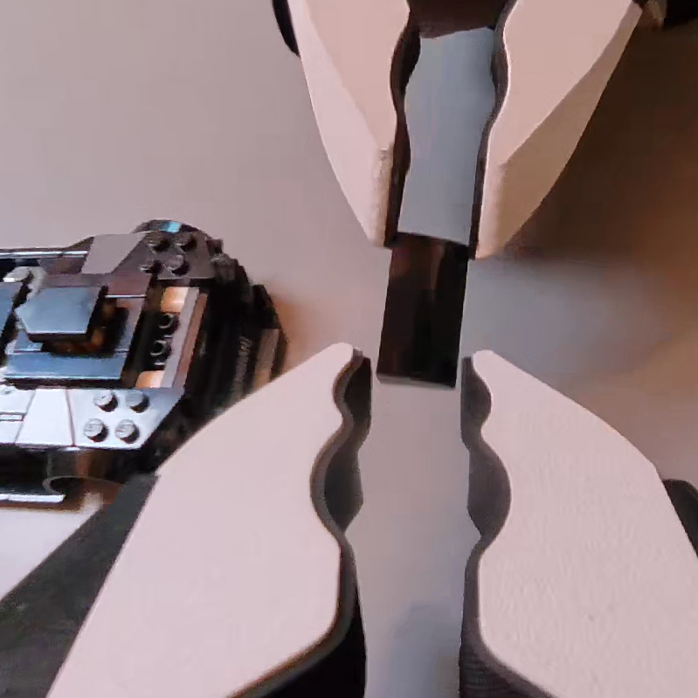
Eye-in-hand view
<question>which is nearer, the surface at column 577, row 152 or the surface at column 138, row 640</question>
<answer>surface at column 138, row 640</answer>
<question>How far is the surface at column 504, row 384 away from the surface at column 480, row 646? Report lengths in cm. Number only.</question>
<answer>5.1</answer>
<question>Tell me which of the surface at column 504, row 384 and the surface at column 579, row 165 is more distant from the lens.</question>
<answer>surface at column 579, row 165</answer>
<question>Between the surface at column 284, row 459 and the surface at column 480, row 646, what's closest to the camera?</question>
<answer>surface at column 480, row 646</answer>
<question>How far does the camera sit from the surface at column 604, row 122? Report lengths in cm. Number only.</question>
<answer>22.4</answer>
